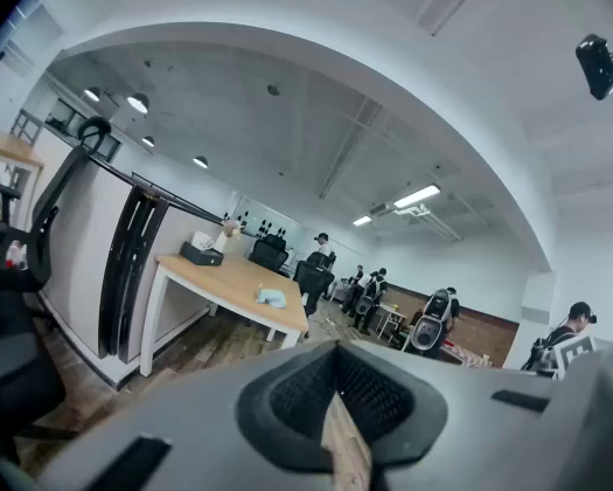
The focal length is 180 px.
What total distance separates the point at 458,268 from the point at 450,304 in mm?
1334

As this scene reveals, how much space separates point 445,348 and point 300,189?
581.5 cm

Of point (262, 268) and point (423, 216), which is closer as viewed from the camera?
point (262, 268)

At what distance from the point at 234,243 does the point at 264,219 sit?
14.481 ft

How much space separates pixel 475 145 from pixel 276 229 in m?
5.735

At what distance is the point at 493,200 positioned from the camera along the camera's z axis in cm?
96.0

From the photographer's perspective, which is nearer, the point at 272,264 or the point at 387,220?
the point at 272,264

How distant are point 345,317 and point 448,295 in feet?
9.927

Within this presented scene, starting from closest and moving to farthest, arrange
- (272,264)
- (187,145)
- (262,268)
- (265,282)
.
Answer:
(265,282)
(262,268)
(272,264)
(187,145)

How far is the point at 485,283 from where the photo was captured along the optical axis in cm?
196.9

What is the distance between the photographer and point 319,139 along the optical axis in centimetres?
368.2

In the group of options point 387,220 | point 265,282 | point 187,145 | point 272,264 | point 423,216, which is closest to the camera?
point 265,282

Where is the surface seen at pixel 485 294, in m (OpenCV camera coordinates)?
(2.860, 0.772, 1.910)

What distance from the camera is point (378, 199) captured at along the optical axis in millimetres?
4581

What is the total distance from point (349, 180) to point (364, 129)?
195.3 centimetres

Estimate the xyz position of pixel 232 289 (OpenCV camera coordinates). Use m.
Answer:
(-0.365, 0.211, 0.833)

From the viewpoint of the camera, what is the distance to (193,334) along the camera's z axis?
1.331 metres

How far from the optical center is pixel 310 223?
6.008 m

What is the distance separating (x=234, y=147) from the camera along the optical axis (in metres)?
5.668

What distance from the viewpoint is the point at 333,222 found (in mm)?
6001

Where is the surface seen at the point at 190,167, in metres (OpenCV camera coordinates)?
(-4.263, -2.822, 5.713)

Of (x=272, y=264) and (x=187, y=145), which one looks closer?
(x=272, y=264)

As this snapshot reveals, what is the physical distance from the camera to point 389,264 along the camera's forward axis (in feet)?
16.696
